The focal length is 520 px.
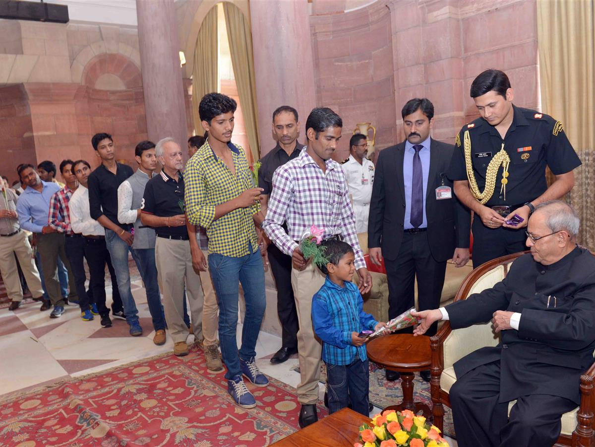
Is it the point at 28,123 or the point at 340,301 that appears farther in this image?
the point at 28,123

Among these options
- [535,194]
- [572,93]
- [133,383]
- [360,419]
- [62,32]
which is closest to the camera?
[360,419]

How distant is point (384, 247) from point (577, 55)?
3.17m

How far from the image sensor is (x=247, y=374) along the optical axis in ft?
12.1

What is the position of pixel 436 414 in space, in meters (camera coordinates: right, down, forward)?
(0.68, 0.94, 2.54)

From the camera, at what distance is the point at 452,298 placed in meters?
4.42

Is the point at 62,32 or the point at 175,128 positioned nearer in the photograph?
the point at 175,128

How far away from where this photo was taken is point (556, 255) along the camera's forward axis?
2.31 meters

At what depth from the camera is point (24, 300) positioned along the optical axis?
6950mm

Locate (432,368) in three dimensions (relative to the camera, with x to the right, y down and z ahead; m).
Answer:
(0.67, 0.72, 2.57)

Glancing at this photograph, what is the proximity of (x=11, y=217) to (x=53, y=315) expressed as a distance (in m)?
1.32

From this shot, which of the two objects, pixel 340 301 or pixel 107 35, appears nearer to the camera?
pixel 340 301

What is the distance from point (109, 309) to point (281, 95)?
116 inches

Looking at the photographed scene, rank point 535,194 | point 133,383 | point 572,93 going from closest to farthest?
point 535,194 → point 133,383 → point 572,93

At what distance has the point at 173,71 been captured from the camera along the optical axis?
7.81 meters

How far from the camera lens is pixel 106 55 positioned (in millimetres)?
10815

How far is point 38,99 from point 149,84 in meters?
3.85

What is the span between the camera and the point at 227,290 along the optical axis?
3257 mm

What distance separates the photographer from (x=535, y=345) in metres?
2.32

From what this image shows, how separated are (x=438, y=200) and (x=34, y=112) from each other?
9381mm

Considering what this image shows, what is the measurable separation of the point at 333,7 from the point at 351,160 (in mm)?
3021

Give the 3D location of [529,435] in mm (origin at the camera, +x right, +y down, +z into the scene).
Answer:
(920, 840, 2071)

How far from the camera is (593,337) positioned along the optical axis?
215cm
